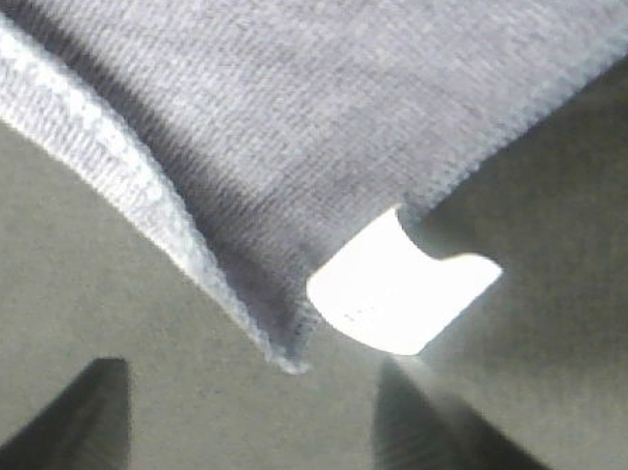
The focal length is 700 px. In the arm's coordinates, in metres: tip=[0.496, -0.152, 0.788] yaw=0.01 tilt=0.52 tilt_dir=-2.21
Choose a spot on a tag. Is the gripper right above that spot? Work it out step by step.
Tag: pixel (382, 292)
Spot straight below the gripper: (299, 280)
Offset right in the picture ≈ 0.016 m
Offset up in the picture ≈ 0.004 m
Picture right, in the arm's axes = (cos(yaw), sin(yaw)) = (cos(0.01), sin(0.01)) = (1.000, 0.010)
Picture up, in the arm's axes = (-sin(yaw), cos(yaw)) = (-0.010, 1.000)
Move = offset right · picture right + offset up · picture up = 0.016 · (1.000, 0.010) + 0.004 · (-0.010, 1.000) = (0.016, 0.004) m
Goal = tip + move = (0.496, -0.152) + (0.016, 0.004) = (0.512, -0.148) m
Distance to move = √(0.016² + 0.004²) = 0.016 m
Lined up (within 0.02 m)? 0.016 < 0.02, so yes
